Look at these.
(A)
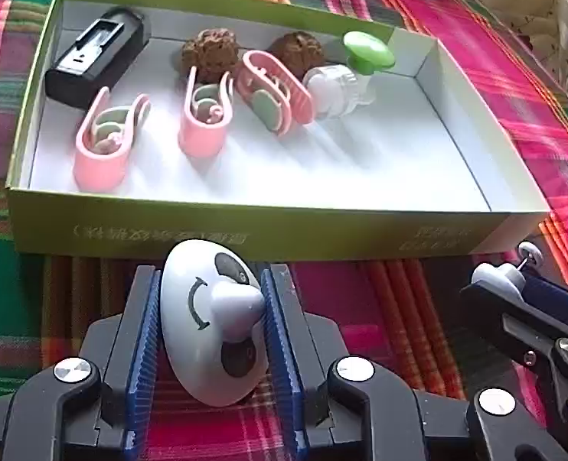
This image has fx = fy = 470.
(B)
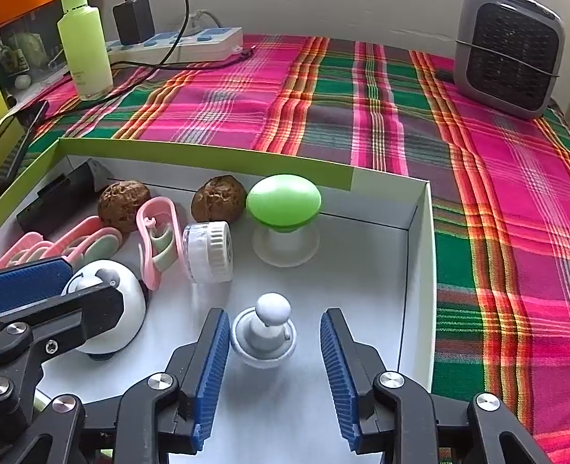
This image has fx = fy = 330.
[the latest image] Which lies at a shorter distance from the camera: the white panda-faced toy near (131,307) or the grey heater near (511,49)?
The white panda-faced toy, I think.

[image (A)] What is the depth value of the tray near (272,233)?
Close to 166 mm.

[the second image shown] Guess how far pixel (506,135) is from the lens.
Maybe 251 mm.

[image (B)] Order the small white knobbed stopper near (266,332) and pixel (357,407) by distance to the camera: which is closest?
Pixel (357,407).

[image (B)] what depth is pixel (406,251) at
161 mm, roughly.

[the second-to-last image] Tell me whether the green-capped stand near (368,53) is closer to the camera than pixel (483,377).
No.

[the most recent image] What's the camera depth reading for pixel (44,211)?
Estimated at 161 mm.

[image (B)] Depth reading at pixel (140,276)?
Its depth is about 153 mm.

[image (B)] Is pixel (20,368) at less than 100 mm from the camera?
Yes.

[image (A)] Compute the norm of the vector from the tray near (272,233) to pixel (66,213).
Estimated: 70 mm.

